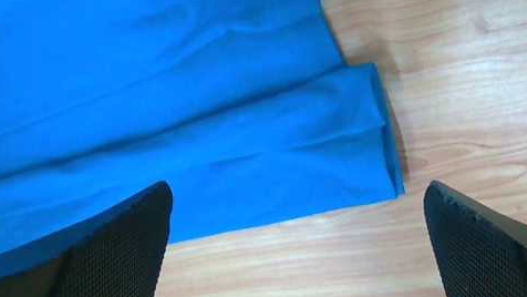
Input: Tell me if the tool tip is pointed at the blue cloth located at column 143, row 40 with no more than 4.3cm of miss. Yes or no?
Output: No
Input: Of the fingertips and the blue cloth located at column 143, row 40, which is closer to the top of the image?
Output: The blue cloth located at column 143, row 40
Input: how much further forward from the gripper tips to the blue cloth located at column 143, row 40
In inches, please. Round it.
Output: About 4in
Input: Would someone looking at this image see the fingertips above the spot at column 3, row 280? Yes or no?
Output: Yes
